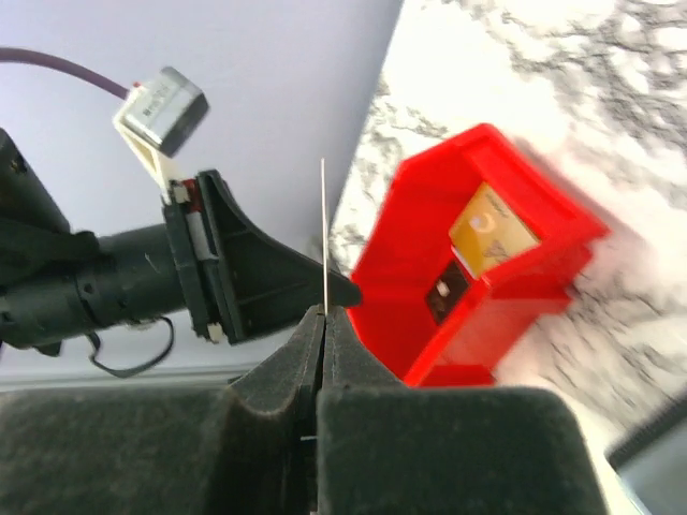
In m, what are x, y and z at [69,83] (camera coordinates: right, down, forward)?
(-0.297, -0.190, 0.445)

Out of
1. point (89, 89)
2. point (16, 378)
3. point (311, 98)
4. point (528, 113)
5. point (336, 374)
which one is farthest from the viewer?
point (16, 378)

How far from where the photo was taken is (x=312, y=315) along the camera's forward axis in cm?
13.1

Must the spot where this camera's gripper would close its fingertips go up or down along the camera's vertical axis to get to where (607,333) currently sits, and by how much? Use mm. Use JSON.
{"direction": "down", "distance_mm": 21}

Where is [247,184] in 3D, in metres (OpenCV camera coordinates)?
(-0.137, -0.106, 0.581)

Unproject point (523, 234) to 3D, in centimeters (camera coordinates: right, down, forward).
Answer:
(11.3, -1.7, 26.9)

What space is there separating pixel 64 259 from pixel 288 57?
0.377 metres

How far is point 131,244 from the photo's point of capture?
241 mm

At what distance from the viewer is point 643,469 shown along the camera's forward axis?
20.2 centimetres

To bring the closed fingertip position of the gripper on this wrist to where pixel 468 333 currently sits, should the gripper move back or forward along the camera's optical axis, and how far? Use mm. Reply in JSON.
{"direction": "forward", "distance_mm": 106}

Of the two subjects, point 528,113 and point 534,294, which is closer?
point 534,294

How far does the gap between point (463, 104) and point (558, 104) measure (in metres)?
0.099

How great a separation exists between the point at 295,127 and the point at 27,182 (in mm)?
390

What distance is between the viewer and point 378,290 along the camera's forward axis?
1.201 ft

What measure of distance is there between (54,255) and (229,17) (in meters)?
0.359

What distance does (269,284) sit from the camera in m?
0.249

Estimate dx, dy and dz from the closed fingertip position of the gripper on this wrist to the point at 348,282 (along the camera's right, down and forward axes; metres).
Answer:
(0.007, -0.005, 0.119)

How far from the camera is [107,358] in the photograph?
674 millimetres

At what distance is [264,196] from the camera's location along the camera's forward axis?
60.3 centimetres

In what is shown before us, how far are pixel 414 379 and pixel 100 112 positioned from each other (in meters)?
0.454

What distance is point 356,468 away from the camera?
0.030 metres

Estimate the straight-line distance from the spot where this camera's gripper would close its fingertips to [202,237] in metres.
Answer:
0.118

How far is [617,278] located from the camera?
0.229m

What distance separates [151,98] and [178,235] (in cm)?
7.6

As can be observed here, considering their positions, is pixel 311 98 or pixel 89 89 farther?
pixel 311 98

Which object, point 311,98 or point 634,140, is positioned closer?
point 634,140

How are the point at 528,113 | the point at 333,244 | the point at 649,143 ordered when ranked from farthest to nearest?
the point at 333,244 → the point at 528,113 → the point at 649,143
